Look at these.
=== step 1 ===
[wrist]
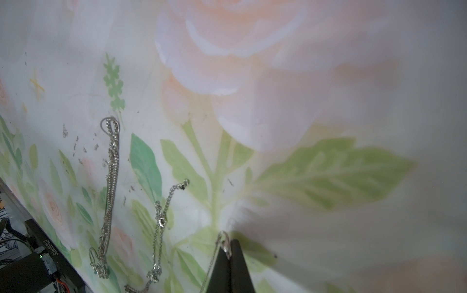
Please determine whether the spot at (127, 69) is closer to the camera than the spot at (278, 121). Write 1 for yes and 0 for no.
0
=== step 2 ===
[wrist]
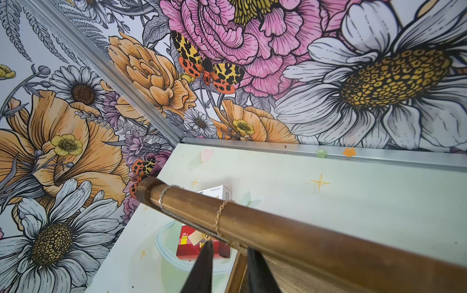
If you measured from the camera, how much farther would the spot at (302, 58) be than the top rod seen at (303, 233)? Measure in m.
0.170 m
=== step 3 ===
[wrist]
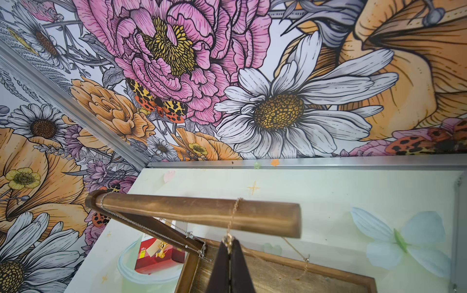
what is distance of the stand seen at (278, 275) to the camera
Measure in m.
0.274 m
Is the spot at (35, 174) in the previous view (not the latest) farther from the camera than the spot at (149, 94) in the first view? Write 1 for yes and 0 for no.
1
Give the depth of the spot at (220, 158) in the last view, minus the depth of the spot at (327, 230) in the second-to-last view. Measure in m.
0.463 m
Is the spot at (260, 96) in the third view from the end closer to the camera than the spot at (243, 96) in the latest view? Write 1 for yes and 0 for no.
1
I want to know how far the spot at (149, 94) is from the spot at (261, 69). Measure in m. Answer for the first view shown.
0.076 m
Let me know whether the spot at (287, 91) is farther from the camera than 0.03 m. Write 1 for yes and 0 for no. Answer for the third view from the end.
1
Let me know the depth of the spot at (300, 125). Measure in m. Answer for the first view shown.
0.071 m
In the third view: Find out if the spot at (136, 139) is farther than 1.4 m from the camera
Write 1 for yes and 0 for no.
0
